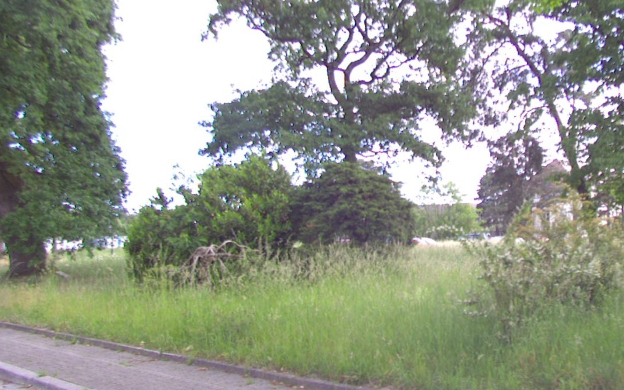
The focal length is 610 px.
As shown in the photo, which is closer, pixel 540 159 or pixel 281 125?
pixel 281 125

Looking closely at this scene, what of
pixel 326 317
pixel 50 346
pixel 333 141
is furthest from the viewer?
pixel 333 141

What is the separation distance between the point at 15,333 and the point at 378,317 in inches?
250

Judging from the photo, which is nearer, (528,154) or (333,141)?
(333,141)

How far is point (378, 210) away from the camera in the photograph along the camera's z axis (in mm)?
15607

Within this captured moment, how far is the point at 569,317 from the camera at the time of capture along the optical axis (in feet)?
19.2

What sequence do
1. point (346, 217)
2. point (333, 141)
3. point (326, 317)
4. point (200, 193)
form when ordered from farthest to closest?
point (333, 141) → point (200, 193) → point (346, 217) → point (326, 317)

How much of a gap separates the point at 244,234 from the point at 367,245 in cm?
313

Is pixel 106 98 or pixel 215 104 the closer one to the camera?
pixel 106 98

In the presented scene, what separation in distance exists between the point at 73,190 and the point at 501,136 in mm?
25202

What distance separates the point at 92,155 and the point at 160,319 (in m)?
14.7

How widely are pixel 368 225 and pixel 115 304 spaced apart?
277 inches

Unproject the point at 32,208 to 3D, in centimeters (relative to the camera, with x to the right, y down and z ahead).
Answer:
(-812, 44, 1973)

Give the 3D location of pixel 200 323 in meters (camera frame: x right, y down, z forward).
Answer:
(-1.53, 1.75, 8.85)

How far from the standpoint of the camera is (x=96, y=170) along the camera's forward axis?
2269cm

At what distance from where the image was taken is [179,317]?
337 inches

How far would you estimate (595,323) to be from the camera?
21.5 feet

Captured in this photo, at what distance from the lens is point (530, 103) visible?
3411 cm

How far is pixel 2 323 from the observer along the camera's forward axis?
458 inches

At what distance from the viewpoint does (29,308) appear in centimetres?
1268

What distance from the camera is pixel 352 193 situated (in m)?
15.9

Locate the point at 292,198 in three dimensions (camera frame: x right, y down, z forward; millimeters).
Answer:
(-492, 102, 17543)

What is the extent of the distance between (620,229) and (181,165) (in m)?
10.8
